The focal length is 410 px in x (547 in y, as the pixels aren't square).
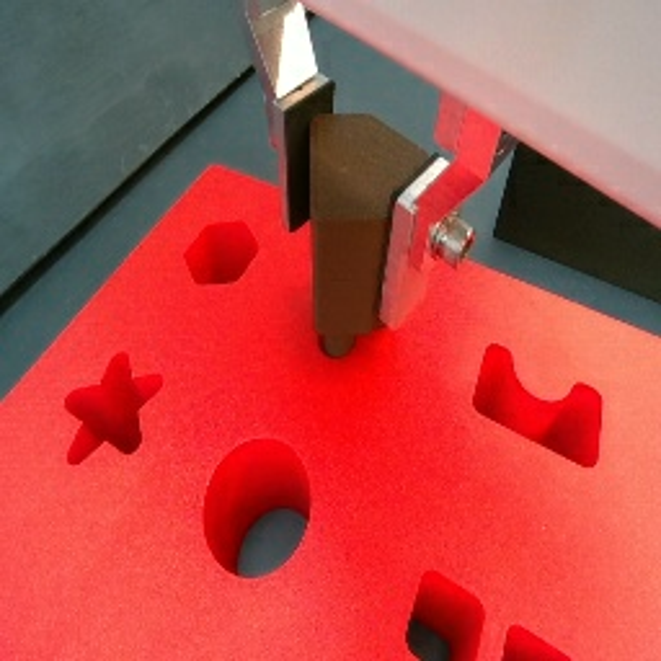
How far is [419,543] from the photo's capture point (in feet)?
0.40

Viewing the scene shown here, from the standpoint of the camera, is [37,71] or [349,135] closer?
[349,135]

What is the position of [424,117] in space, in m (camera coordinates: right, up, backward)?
(0.083, 0.132, -0.328)

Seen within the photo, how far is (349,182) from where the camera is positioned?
0.12 meters

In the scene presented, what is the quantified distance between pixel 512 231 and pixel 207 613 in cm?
22.7

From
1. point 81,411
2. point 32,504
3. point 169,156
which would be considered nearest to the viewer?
point 32,504

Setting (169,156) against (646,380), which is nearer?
(646,380)

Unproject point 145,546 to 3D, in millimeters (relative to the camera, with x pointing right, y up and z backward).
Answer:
(-55, -50, -126)

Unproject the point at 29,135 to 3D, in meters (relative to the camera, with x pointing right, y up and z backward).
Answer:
(-0.195, 0.099, -0.267)

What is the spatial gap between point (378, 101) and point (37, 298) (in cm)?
28.0

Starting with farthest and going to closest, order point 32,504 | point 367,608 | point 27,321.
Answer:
1. point 27,321
2. point 32,504
3. point 367,608

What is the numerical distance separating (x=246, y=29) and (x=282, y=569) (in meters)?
0.12

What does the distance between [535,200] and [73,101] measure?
313mm

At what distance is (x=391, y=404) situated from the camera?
0.477 ft

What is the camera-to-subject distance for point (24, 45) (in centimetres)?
26.9

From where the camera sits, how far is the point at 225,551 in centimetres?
15.2

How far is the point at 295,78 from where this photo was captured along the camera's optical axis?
129 mm

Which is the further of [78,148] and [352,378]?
[78,148]

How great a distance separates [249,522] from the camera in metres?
0.17

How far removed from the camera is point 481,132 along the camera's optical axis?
0.09 meters

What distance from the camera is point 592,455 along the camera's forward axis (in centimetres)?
13.6

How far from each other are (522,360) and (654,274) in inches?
5.09

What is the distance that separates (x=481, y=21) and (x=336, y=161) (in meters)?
0.06
